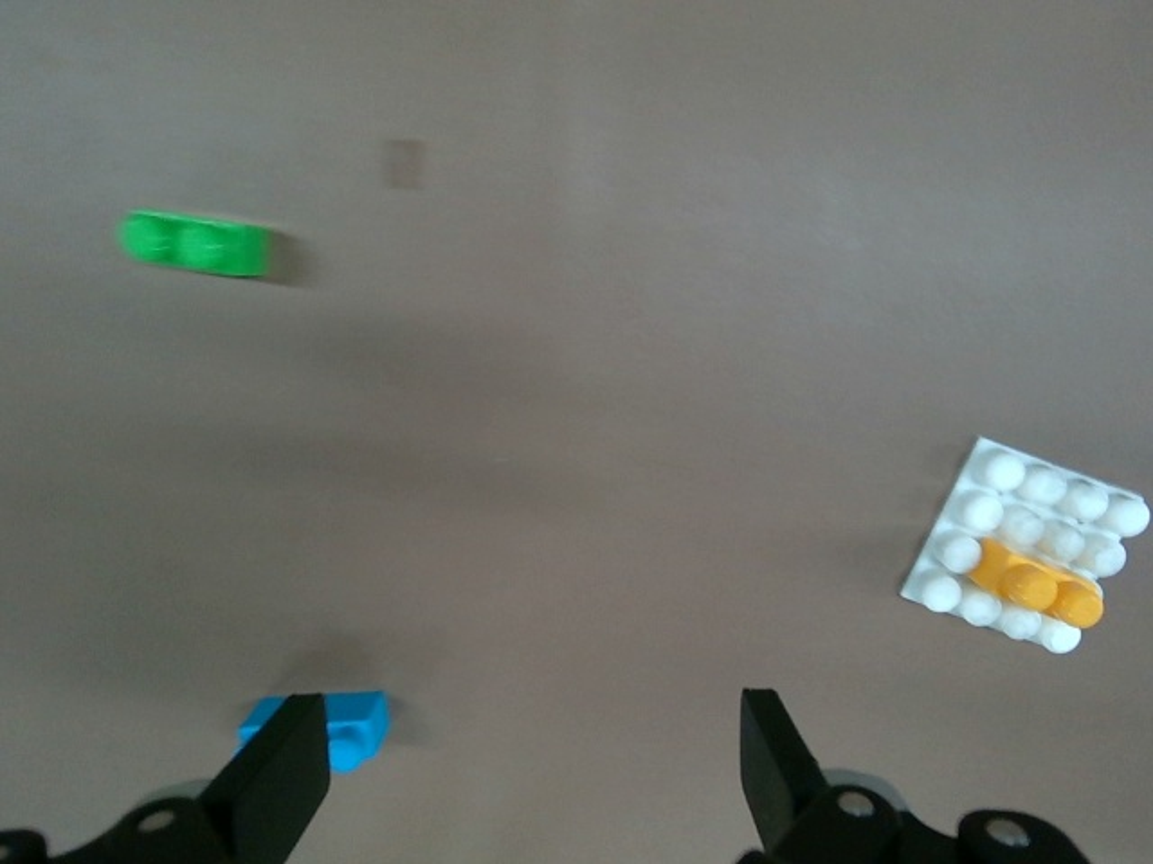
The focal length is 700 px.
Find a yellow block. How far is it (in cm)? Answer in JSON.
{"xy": [1038, 585], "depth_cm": 45.2}
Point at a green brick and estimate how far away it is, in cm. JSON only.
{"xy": [186, 242], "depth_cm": 40.3}
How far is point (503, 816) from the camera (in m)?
0.558
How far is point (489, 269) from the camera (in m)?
0.456
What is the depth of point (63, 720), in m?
0.538
